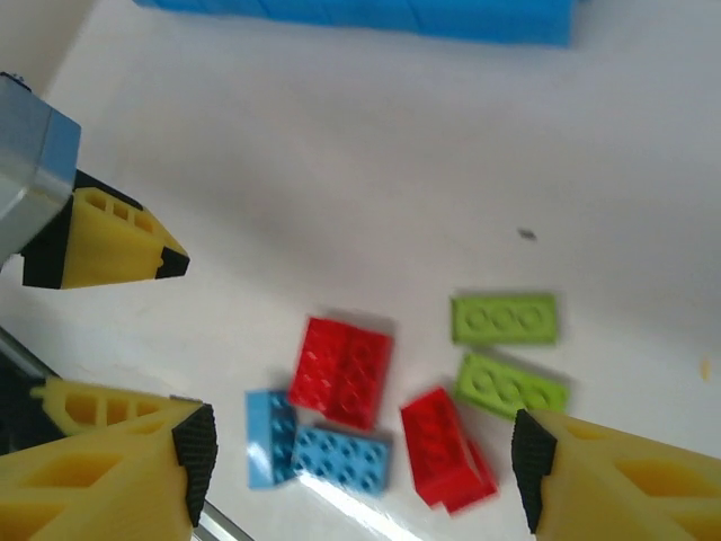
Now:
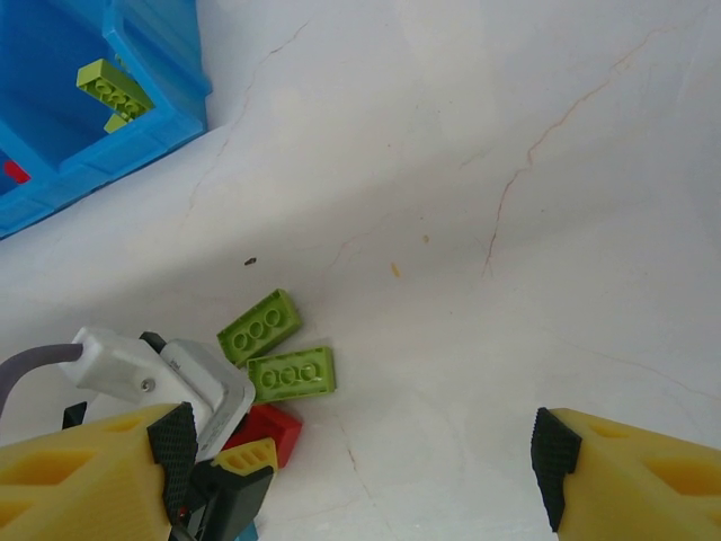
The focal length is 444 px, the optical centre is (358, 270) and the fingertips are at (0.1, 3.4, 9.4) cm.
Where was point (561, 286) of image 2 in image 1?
out of view
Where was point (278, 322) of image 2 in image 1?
[530, 324]
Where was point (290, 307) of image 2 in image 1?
[554, 317]
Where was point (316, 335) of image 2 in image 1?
[560, 364]
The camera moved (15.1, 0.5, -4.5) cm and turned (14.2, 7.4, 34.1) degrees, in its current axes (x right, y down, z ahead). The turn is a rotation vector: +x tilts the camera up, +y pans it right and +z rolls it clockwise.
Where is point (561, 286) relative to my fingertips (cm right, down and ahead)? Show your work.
In image 1: out of view, so can't triangulate
Depth by eye ≈ 26.1 cm
Right of the camera = (x - centre x) × depth / focal length = (561 - 358) × 26.1 / 444 = 11.9 cm
Down from the camera = (y - centre y) × depth / focal length = (286 - 270) × 26.1 / 444 = 0.9 cm
From the fingertips = (right, down, depth) - fingertips = (11.9, 0.9, 26.1) - (0.1, 3.4, 9.4) = (11.8, -2.5, 16.7) cm
Between the fingers? no
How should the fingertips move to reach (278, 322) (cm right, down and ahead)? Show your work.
In image 1: (530, 324)
Lens distortion: small
Corrected for the turn = (530, 324) rotated by (-14.2, -7.4, -34.1) degrees = (506, 339)
Shift in x = 506 - 278 = 228 px
Pixels from centre = 506 - 358 = 148 px
Depth = (focal length × move right - pixels from centre × move ahead) / shift = (444 × 15.1 - 148 × (-4.5)) / 228 = (6704.4 - (-666)) / 228 = 7370.4 / 228 = 32.3 cm
Right of the camera = (x - centre x) × depth / focal length = (278 - 358) × 32.3 / 444 = -5.8 cm
Down from the camera = (y - centre y) × depth / focal length = (322 - 270) × 32.3 / 444 = 3.8 cm
From the fingertips = (right, down, depth) - fingertips = (-5.8, 3.8, 32.3) - (0.1, 3.4, 9.4) = (-5.9, 0.4, 22.9) cm
Between the fingers? no
